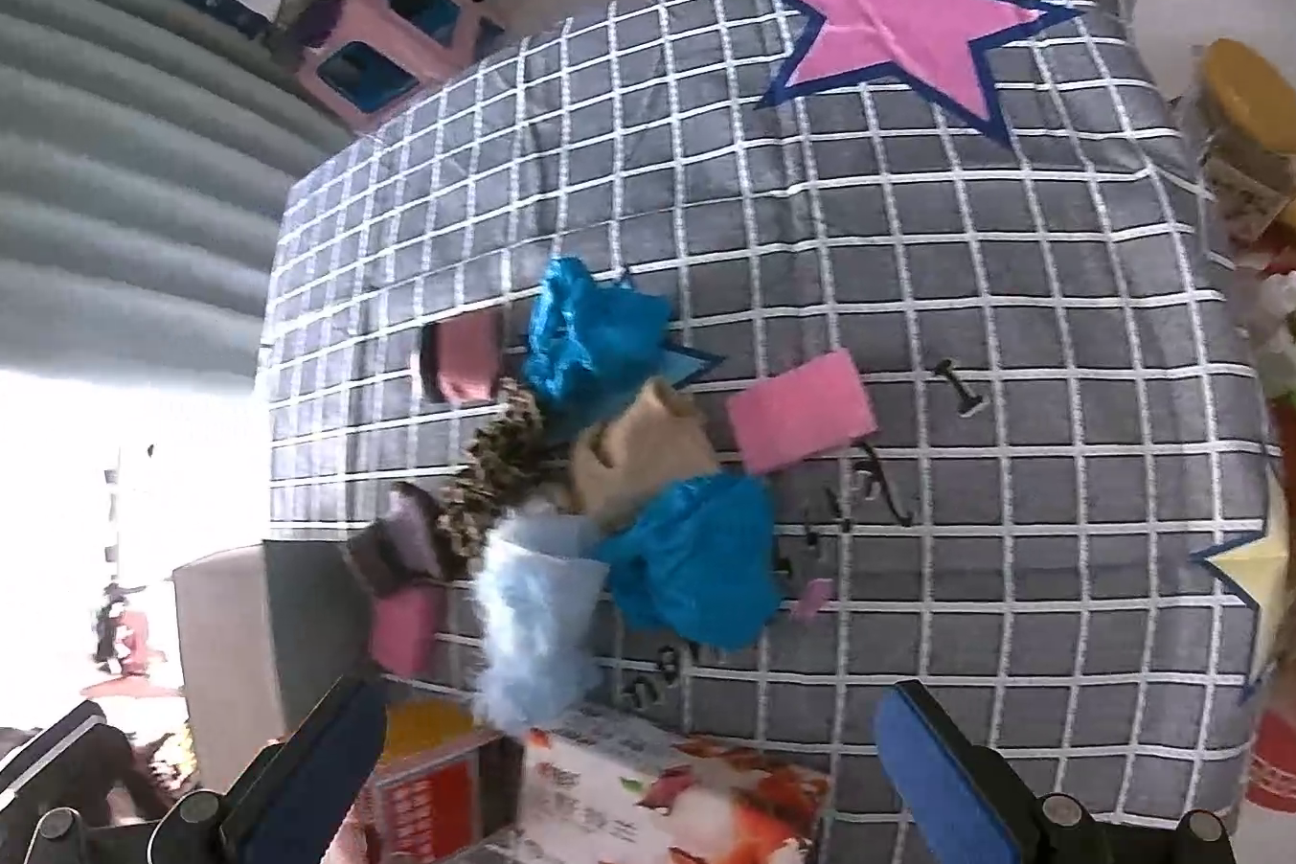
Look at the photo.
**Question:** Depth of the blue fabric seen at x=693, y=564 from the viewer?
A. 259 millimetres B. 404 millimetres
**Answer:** A

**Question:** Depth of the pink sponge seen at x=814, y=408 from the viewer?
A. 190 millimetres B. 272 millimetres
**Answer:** B

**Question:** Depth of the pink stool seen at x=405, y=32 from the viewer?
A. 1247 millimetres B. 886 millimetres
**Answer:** B

